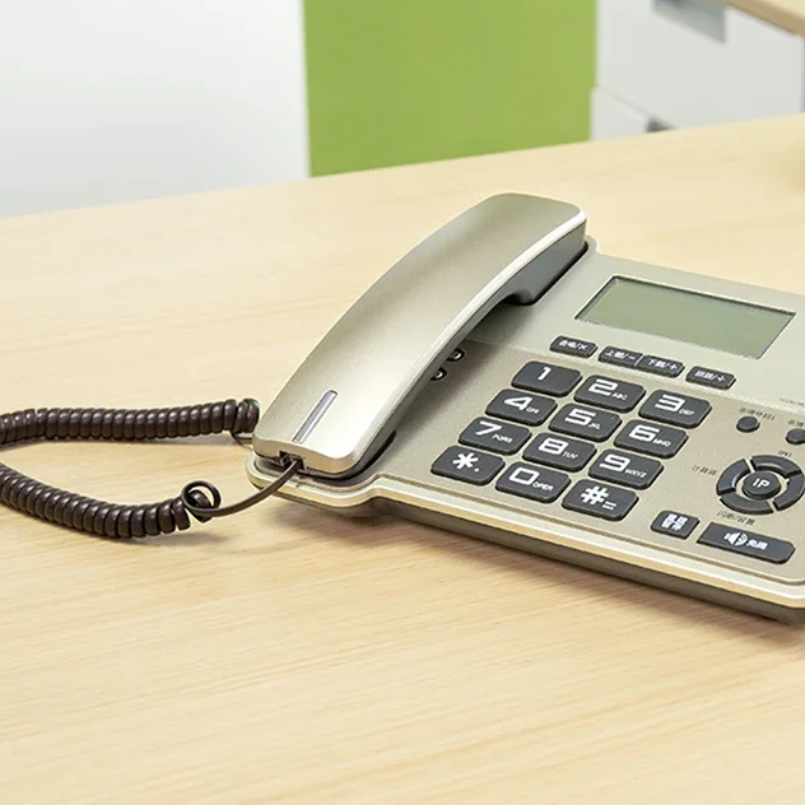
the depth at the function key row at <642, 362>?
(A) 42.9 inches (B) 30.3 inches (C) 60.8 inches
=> A
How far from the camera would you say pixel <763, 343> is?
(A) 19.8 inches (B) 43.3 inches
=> B
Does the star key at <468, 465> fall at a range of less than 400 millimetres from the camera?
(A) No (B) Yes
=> A
